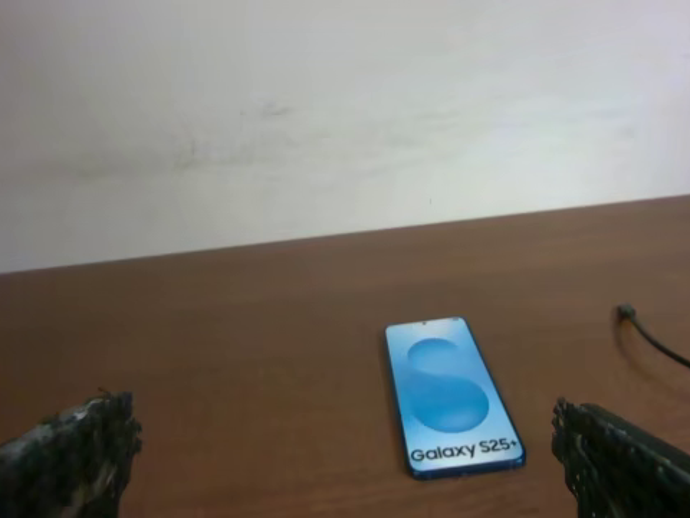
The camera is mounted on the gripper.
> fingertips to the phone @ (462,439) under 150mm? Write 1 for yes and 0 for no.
0
